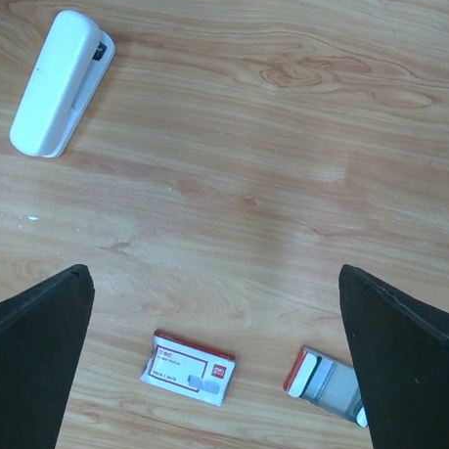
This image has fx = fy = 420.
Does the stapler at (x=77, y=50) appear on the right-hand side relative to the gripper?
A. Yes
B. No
B
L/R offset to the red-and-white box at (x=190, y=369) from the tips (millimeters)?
Left by 14mm
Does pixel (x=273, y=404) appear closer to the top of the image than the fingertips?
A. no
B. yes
A
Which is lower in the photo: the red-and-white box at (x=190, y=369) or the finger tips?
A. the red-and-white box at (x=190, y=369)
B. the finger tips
A
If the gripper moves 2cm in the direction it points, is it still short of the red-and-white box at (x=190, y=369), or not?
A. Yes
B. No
A
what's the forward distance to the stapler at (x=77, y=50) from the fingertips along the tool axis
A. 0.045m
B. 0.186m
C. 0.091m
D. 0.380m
B
